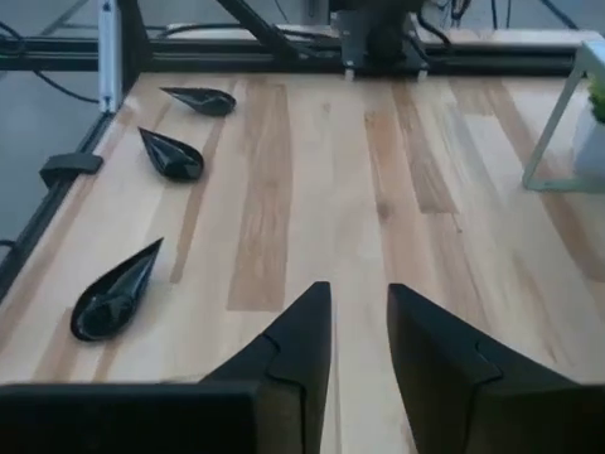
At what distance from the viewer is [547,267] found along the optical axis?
0.36 meters

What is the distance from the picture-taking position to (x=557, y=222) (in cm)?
39.5

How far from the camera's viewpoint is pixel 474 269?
1.174ft

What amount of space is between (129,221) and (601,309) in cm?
43.3

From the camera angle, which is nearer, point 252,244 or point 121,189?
point 252,244

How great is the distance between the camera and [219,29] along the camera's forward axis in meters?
0.70

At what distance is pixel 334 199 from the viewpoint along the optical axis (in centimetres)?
42.5

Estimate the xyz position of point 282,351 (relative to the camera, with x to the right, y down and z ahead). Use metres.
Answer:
(-0.003, 0.021, 0.068)

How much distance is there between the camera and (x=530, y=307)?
1.081ft

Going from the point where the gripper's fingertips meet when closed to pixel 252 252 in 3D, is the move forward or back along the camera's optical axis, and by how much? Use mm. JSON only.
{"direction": "forward", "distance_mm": 268}

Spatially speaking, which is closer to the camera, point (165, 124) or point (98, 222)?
point (98, 222)

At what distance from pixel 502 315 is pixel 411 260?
0.09m

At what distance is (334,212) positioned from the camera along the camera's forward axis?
1.349ft

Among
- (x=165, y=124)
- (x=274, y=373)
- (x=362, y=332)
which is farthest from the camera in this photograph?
(x=165, y=124)

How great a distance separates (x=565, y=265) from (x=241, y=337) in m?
0.29

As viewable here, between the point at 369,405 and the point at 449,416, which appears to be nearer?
the point at 449,416

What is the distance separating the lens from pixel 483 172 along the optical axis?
1.480 feet

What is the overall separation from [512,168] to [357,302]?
26.0cm

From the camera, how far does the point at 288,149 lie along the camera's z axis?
48.6 centimetres

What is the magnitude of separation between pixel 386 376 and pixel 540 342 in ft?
0.41

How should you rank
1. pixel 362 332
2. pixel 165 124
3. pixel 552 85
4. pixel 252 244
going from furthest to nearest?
pixel 552 85 → pixel 165 124 → pixel 252 244 → pixel 362 332

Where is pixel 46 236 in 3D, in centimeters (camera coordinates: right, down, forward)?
(-24.4, 0.9, 39.8)

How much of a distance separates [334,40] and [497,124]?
0.945 feet

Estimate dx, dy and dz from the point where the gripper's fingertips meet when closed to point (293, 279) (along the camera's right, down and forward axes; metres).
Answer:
(-0.023, 0.025, 0.247)

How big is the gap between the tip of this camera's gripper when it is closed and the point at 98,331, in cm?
27.5

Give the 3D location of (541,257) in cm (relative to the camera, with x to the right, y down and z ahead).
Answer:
(22.0, 2.8, 36.5)

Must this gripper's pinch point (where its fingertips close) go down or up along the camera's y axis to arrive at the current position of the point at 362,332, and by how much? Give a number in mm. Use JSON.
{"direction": "down", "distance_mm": 62}
